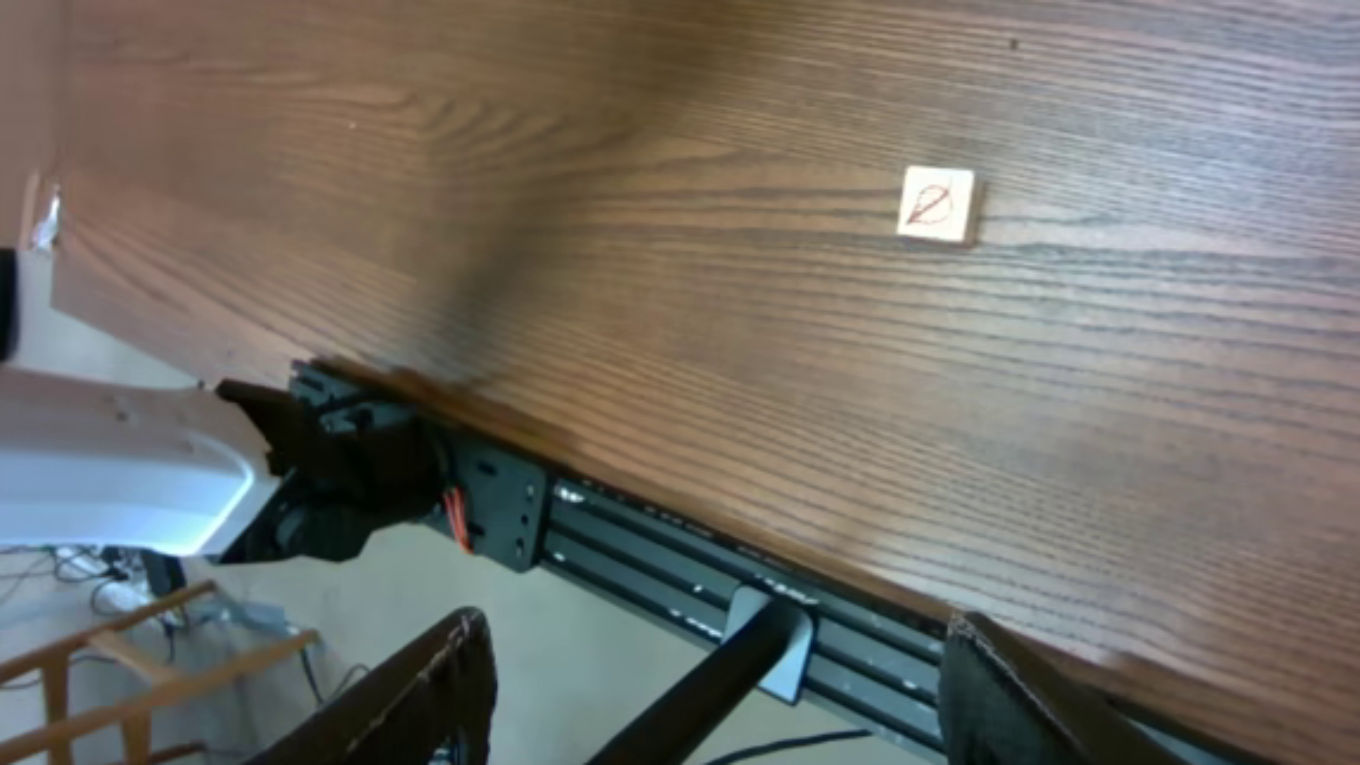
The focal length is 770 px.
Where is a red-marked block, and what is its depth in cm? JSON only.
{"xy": [939, 204], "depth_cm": 33.7}
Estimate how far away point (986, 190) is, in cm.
35.6
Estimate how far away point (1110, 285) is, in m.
0.335
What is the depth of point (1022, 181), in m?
0.349
